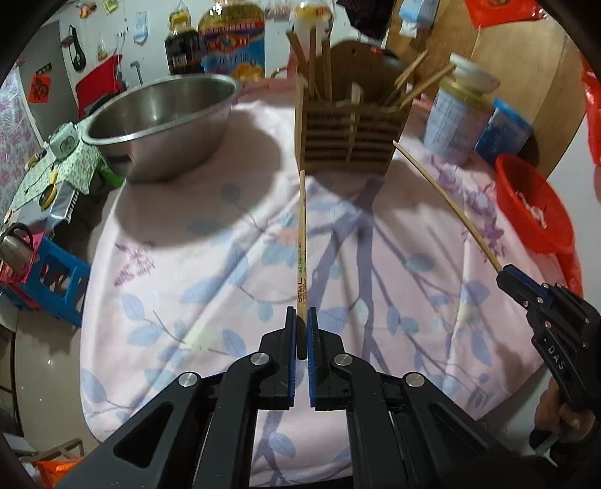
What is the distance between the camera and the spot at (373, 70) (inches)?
approx. 9.1 inches
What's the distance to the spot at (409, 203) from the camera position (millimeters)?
approx. 313 millimeters
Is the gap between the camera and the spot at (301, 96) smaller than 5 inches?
no
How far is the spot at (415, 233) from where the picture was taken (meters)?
approx. 0.283 meters
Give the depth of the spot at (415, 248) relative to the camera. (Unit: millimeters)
approx. 271 millimeters
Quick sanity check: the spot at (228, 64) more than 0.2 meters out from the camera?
yes
